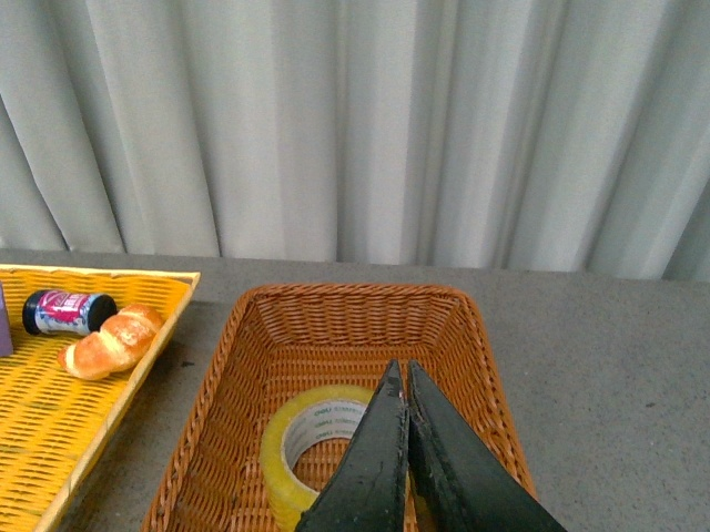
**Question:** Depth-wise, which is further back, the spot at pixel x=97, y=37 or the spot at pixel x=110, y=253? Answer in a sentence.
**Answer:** The more distant is the spot at pixel x=110, y=253.

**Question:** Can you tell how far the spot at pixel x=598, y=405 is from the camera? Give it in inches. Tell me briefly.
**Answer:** Estimated at 17 inches.

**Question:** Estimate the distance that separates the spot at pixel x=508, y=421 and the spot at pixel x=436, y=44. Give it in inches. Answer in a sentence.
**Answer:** It comes to 17 inches.

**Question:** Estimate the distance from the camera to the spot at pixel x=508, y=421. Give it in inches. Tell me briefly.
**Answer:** Estimated at 13 inches.

